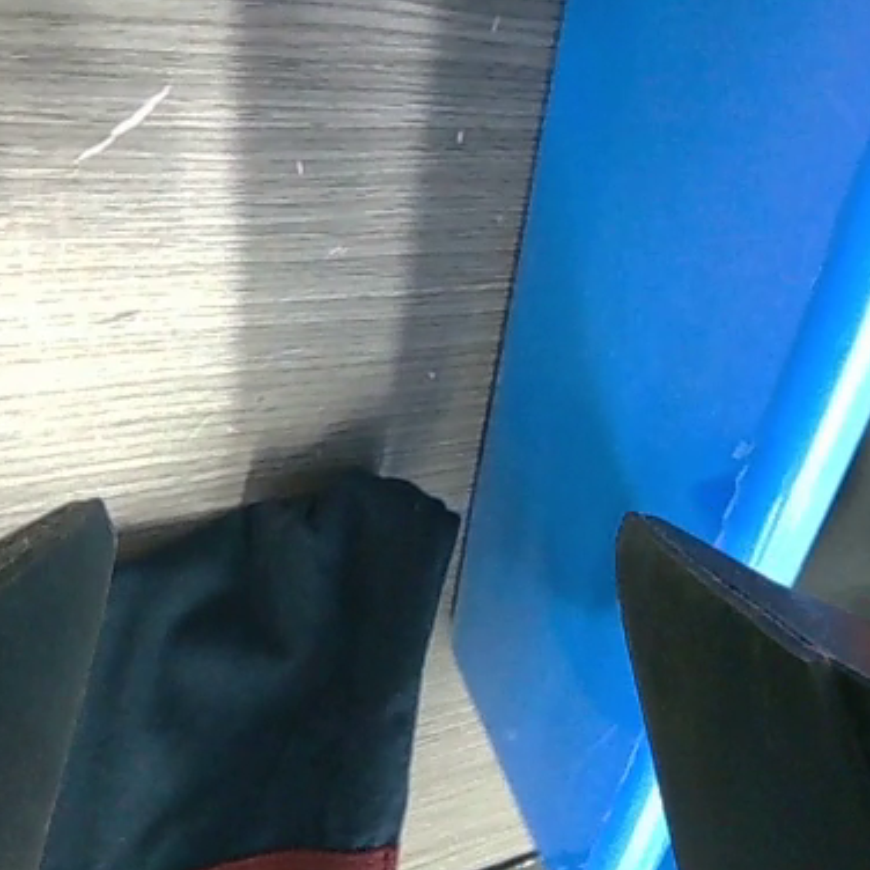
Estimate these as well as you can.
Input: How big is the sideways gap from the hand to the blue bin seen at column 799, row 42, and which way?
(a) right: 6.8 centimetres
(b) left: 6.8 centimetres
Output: a
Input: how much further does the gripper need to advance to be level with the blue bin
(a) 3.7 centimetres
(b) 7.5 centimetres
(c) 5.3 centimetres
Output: c
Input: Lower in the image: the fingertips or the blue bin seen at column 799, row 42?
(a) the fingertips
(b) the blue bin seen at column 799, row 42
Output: a
